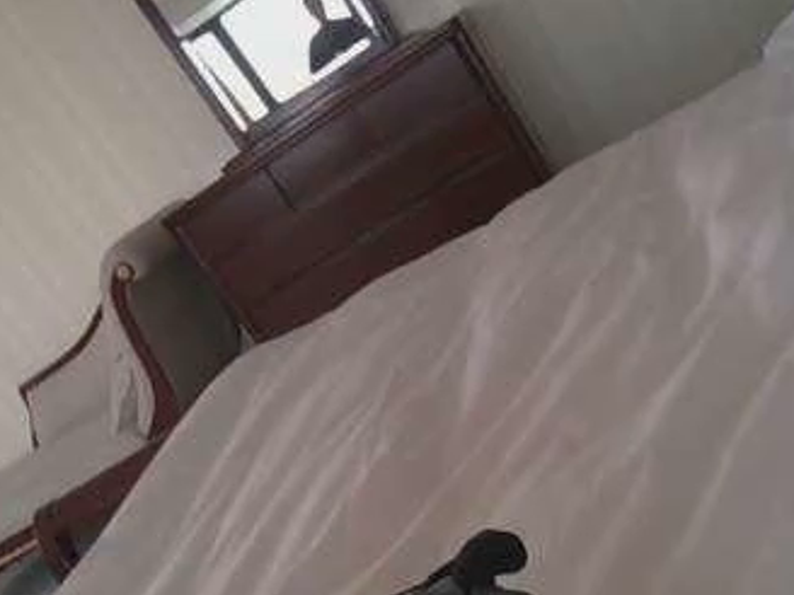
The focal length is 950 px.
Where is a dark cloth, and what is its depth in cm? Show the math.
Position in the image: (335, 37)
Opposite edges: (310, 54), (358, 20)
Apparent size = √((358 - 310)² + (54 - 20)²) = 59 px
Real size ≈ 19.9 cm
Distance from the camera = focal length × real size / apparent size = 950 × 19.9 / 59 = 320.4 cm
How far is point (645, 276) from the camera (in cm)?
91.4
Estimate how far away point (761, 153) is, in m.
0.966
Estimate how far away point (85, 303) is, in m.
3.775
